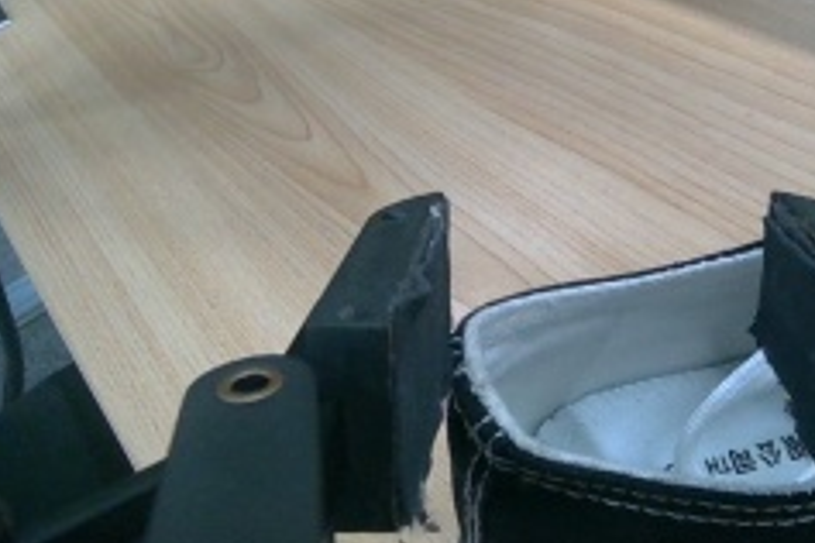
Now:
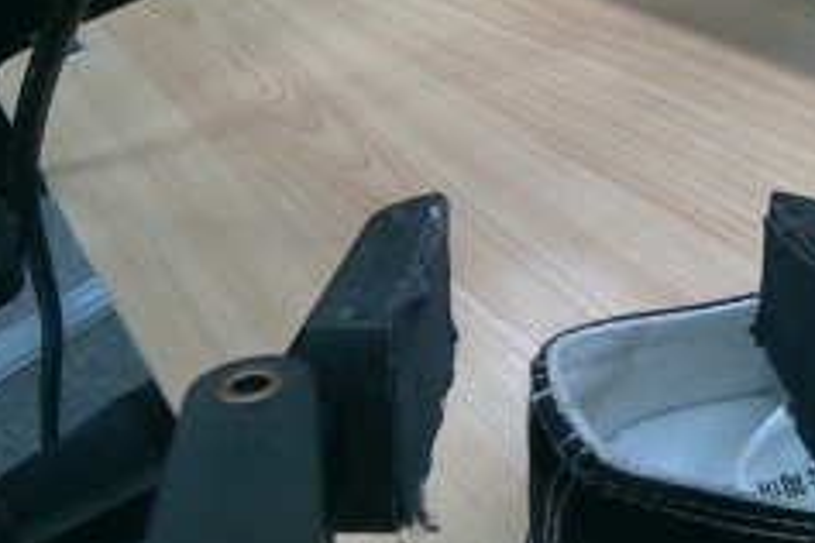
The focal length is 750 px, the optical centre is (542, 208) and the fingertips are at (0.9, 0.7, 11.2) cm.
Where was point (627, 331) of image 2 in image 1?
[557, 302]
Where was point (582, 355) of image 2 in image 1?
[507, 330]
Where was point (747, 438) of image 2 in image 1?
[693, 411]
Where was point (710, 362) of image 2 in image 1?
[656, 333]
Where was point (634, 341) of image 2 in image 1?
[565, 313]
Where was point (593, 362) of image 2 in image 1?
[518, 337]
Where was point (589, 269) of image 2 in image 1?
[538, 240]
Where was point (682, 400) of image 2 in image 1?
[627, 374]
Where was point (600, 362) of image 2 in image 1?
[526, 337]
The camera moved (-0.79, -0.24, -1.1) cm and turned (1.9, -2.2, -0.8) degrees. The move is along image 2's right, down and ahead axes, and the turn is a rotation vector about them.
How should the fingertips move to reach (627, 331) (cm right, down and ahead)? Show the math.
Same point in image 1: (557, 302)
Lens distortion: small
Without the rotation = (557, 302) rotated by (-1.9, 2.2, 0.8) degrees = (584, 328)
Disparity in x = 584 − 627 = -43 px
Pixels from centre = 584 − 542 = 42 px
Depth = (focal length × move right − pixels from centre × move ahead) ÷ disparity = (750 × (-0.79) − 42 × (-1.1)) ÷ (-43) = (-592.5 − (-46.2)) ÷ (-43) = -546.3 ÷ (-43) = 12.7 cm
Right of the camera = (x − centre x) × depth ÷ focal length = (627 − 542) × 12.7 ÷ 750 = 1.4 cm
Down from the camera = (y − centre y) × depth ÷ focal length = (331 − 208) × 12.7 ÷ 750 = 2.1 cm
From the fingertips = (right, down, depth) − fingertips = (1.4, 2.1, 12.7) − (0.9, 0.7, 11.2) = (0.5, 1.4, 1.5) cm
Between the fingers? no
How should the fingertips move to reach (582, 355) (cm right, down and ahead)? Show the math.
Same point in image 1: (507, 330)
Lens distortion: small
Without the rotation = (507, 330) rotated by (-1.9, 2.2, 0.8) degrees = (534, 355)
Disparity in x = 534 − 582 = -48 px
Pixels from centre = 534 − 542 = -8 px
Depth = (focal length × move right − pixels from centre × move ahead) ÷ disparity = (750 × (-0.79) − (-8) × (-1.1)) ÷ (-48) = (-592.5 − 8.8) ÷ (-48) = -601.3 ÷ (-48) = 12.5 cm
Right of the camera = (x − centre x) × depth ÷ focal length = (582 − 542) × 12.5 ÷ 750 = 0.7 cm
Down from the camera = (y − centre y) × depth ÷ focal length = (355 − 208) × 12.5 ÷ 750 = 2.5 cm
From the fingertips = (right, down, depth) − fingertips = (0.7, 2.5, 12.5) − (0.9, 0.7, 11.2) = (-0.2, 1.8, 1.3) cm
Between the fingers? no
